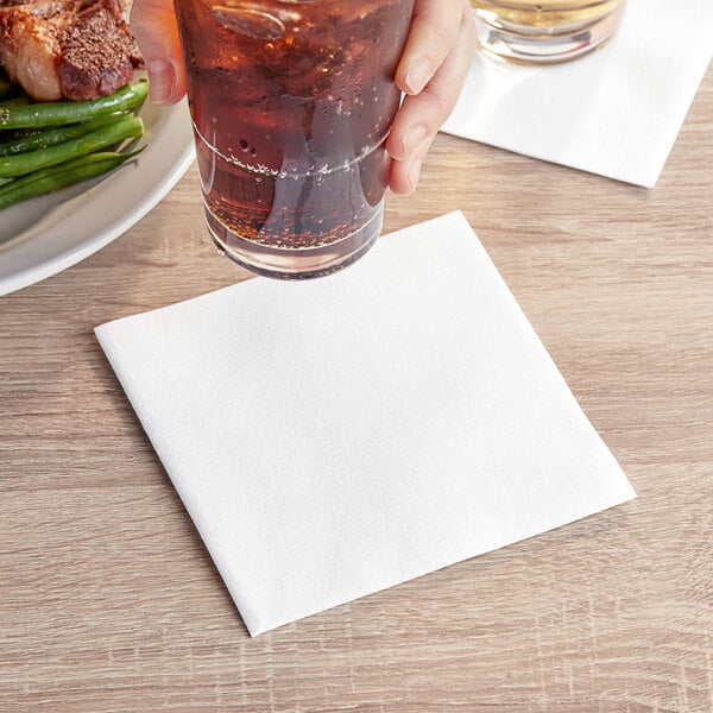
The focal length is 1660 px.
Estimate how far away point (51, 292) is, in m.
0.573
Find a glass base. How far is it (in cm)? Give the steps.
Location: (295, 256)
Edges: (221, 251), (376, 239)
Apparent size = sqrt((376 - 221)**2 + (251 - 239)**2) = 155 px
True size ~ 4.9 cm
Distance from the camera = focal length * true size / apparent size = 1660 * 4.9 / 155 = 52.5 cm
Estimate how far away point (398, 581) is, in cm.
51.5
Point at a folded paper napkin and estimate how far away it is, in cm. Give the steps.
Location: (363, 422)
Edges: (139, 417), (591, 427)
Apparent size = sqrt((591 - 139)**2 + (427 - 417)**2) = 452 px
True size ~ 14.8 cm
Distance from the camera = focal length * true size / apparent size = 1660 * 14.8 / 452 = 54.4 cm
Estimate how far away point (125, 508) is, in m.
0.529
